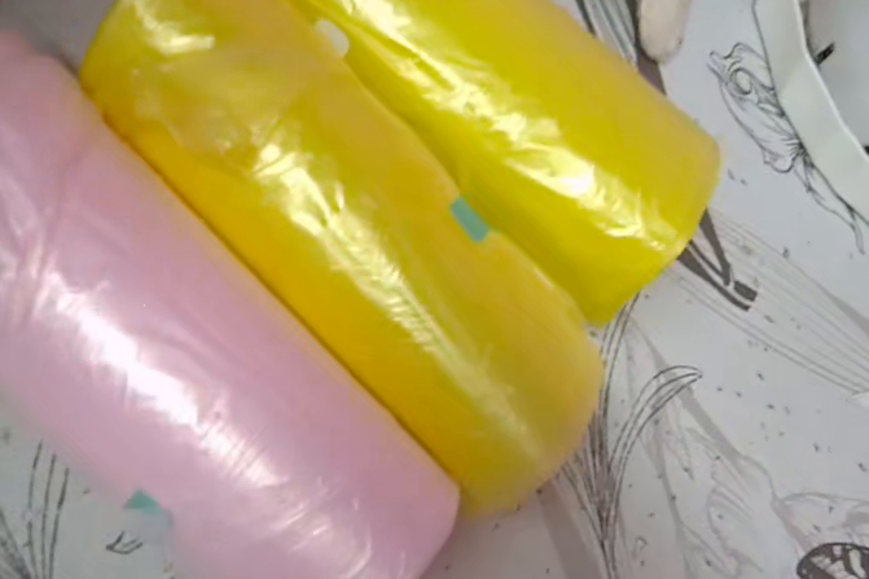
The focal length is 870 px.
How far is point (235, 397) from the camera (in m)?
0.166
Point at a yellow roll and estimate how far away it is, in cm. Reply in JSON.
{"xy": [223, 86], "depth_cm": 17.9}
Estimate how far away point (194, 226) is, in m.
0.179
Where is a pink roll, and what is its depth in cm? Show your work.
Pixel: (7, 220)
Edge pixels: (45, 437), (229, 253)
Apparent size = √((229 - 45)² + (437 - 253)²) = 260 px
Actual size ≈ 4.8 cm
Depth = focal length · actual size / apparent size = 870 · 4.8 / 260 = 16.1 cm
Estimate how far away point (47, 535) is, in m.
0.187
